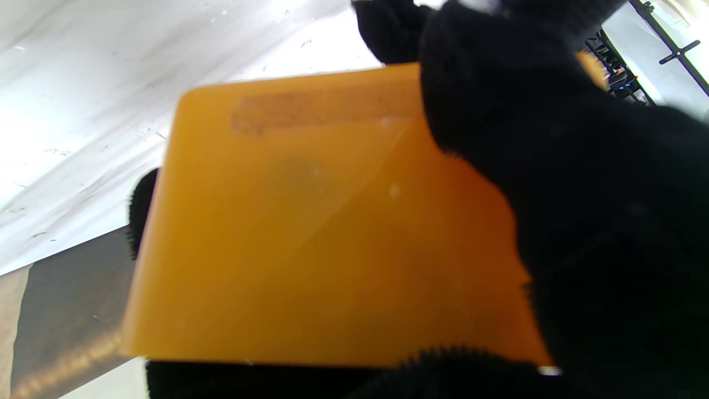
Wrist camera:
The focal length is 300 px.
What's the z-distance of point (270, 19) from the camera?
Point (270, 19) sits about 0.252 meters away.
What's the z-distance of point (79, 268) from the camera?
Point (79, 268) sits about 0.406 meters away.
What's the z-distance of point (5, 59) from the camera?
Point (5, 59) sits about 0.174 meters away.
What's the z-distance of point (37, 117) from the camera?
Point (37, 117) sits about 0.217 meters away.
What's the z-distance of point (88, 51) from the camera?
Point (88, 51) sits about 0.197 meters away.
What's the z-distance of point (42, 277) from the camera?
Point (42, 277) sits about 0.391 meters away.
